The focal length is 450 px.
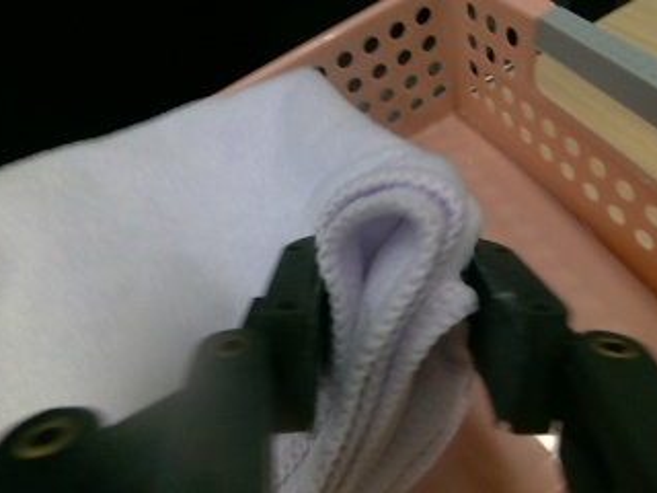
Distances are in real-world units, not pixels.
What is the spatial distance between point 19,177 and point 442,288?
0.541ft

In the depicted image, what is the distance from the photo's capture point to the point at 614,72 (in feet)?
0.492

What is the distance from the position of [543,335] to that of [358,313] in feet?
0.113

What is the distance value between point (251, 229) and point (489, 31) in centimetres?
14.9

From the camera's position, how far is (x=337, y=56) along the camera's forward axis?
0.720ft

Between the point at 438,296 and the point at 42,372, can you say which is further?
the point at 42,372

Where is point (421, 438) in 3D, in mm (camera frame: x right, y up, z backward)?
(21, -42, -96)

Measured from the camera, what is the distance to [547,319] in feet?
0.234

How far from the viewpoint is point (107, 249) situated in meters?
0.151

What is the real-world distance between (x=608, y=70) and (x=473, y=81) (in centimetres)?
9.1

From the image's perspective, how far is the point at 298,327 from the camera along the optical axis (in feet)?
0.245

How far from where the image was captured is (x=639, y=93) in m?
0.144

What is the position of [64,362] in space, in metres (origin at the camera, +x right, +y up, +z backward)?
(-0.070, -0.031, -0.121)

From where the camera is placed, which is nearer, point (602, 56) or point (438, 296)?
point (438, 296)

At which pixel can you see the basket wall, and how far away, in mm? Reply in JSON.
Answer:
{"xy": [639, 206], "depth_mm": 162}

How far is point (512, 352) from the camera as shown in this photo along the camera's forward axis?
74mm

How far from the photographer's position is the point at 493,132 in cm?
23.9

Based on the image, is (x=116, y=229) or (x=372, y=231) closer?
(x=372, y=231)
